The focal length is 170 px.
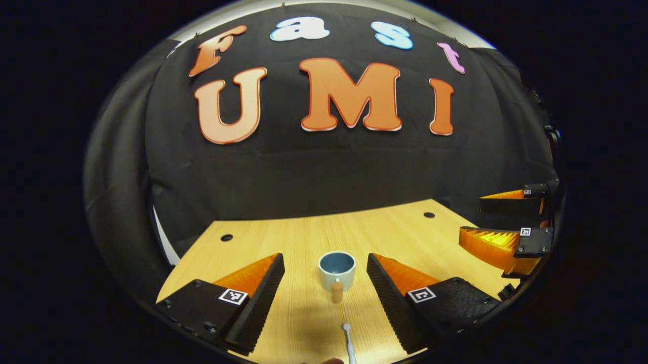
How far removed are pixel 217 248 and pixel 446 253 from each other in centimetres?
81.9

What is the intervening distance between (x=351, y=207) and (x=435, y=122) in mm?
584

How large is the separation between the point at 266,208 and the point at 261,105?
467 millimetres

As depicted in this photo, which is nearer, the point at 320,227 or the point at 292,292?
the point at 292,292

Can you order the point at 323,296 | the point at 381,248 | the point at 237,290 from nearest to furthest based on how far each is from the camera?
the point at 237,290 < the point at 323,296 < the point at 381,248

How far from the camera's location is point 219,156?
543 millimetres

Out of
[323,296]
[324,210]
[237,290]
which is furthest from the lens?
[324,210]

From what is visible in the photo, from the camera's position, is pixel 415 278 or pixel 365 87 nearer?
pixel 415 278

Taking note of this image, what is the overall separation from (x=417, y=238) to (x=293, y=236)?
461mm

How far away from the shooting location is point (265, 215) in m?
0.666

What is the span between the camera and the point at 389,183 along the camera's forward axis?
2.150 feet

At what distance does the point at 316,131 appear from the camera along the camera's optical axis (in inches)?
21.28

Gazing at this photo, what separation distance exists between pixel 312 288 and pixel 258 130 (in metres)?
0.594

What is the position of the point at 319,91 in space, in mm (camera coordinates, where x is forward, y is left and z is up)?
(475, 13, 375)

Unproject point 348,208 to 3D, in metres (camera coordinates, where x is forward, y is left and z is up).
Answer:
(0.686, -0.109, -0.108)

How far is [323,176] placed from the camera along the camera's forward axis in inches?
24.19

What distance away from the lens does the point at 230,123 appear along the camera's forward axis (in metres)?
0.494

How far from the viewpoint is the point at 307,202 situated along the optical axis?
0.657m

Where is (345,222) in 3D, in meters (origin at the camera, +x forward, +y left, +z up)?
(0.647, -0.091, -0.172)

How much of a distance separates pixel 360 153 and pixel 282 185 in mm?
329

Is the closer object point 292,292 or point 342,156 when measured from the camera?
point 292,292

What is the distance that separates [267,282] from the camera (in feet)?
0.303

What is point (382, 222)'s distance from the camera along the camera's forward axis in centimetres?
61.2
